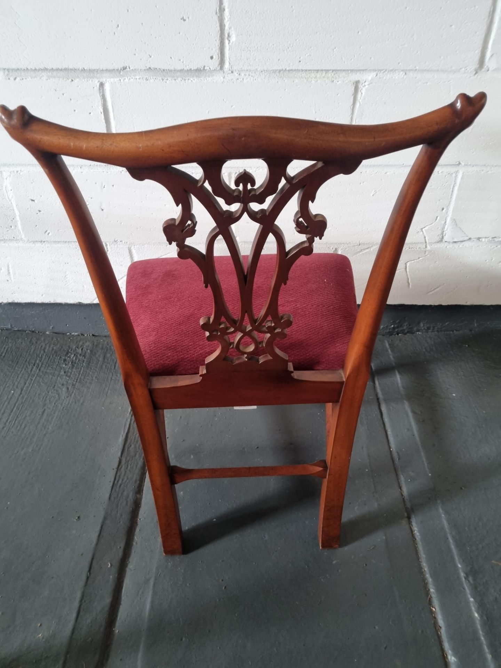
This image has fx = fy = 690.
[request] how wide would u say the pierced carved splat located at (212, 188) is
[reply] 8.4 in
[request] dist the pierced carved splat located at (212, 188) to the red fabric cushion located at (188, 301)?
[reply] 15.4 in
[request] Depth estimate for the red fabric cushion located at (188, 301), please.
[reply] 52.8 in
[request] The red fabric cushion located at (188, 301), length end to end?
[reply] 17.1 in
